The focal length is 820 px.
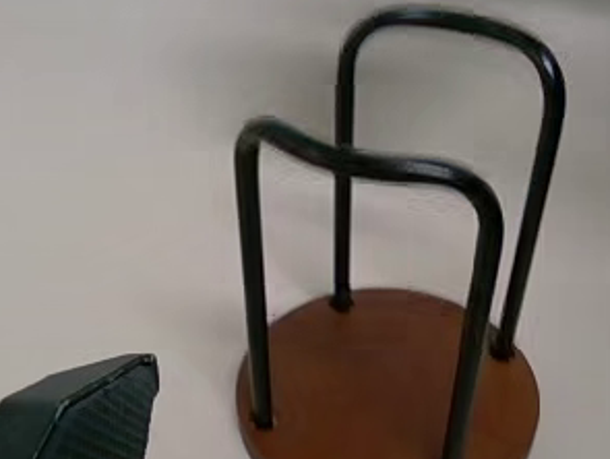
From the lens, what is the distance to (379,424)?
0.860ft

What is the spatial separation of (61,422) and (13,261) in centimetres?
29.1

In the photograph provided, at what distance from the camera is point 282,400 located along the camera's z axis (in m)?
0.272

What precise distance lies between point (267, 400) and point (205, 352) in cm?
5.4

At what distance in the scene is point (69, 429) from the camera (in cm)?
7.5

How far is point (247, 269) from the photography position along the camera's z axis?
226mm

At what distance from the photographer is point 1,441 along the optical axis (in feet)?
0.238

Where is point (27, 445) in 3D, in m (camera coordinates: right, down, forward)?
(-0.024, 0.019, 0.071)

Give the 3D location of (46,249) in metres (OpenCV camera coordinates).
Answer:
(-0.110, 0.009, 0.353)

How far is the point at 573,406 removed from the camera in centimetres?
27.7

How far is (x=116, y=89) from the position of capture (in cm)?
46.4

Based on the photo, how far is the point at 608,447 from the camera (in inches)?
10.29

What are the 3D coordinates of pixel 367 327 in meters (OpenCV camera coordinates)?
(0.023, 0.037, 0.299)

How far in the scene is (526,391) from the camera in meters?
0.273
